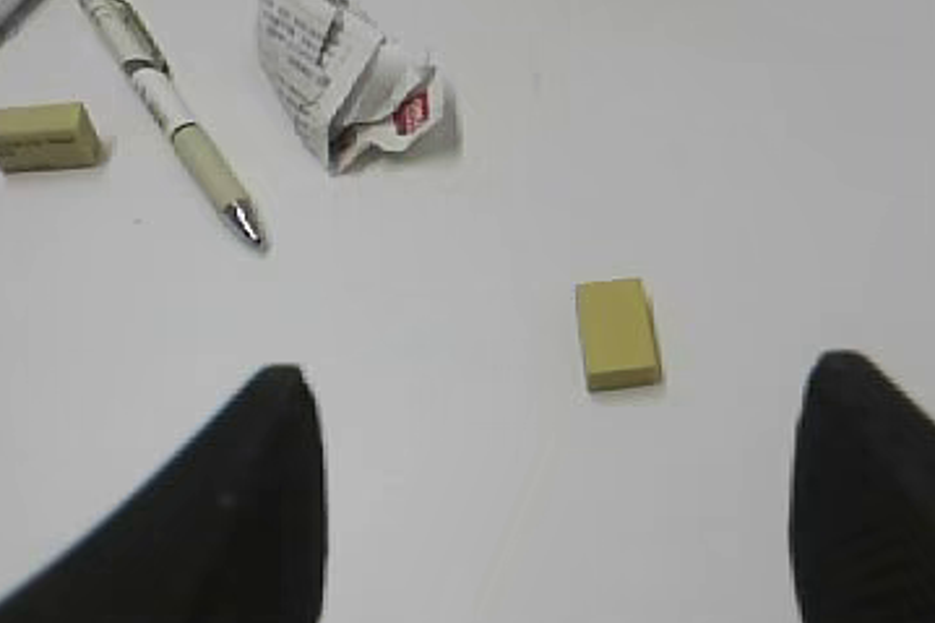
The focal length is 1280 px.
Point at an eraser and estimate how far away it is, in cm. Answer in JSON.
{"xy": [618, 334], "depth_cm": 37.6}
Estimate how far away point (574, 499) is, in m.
0.36
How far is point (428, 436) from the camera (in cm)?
36.9
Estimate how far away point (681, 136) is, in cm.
43.6
